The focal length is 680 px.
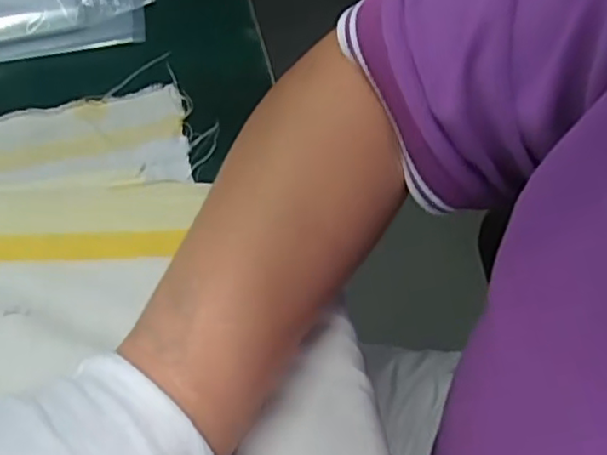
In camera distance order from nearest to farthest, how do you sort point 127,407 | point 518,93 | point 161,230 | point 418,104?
point 127,407, point 518,93, point 418,104, point 161,230

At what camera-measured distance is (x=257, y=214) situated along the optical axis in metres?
0.273

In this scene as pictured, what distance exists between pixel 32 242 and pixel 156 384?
0.140 meters

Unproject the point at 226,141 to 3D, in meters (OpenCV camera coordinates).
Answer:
(-0.045, -0.049, 0.385)

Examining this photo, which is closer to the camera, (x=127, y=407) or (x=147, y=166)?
(x=127, y=407)

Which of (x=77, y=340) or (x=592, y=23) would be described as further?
(x=77, y=340)

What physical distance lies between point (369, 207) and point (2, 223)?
7.22 inches

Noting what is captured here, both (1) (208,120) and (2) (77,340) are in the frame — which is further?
(1) (208,120)

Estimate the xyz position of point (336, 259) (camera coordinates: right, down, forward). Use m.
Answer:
(0.012, 0.013, 0.282)

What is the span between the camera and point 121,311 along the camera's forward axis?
0.964 feet

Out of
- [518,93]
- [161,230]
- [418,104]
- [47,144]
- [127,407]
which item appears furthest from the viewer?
[47,144]

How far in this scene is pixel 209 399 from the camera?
0.735ft

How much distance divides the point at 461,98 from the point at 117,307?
168mm

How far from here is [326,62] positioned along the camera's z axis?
0.319 meters

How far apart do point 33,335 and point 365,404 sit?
0.462 feet

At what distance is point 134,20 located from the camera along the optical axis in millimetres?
450

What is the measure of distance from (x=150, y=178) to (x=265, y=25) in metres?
0.280

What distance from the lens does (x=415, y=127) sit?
0.297 metres

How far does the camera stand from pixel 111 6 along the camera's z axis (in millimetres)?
448

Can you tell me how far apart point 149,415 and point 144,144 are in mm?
194

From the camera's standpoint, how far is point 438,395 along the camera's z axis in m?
0.475

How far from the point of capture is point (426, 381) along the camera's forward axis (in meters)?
0.486

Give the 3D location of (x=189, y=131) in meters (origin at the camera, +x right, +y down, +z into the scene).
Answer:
(-0.066, -0.055, 0.382)
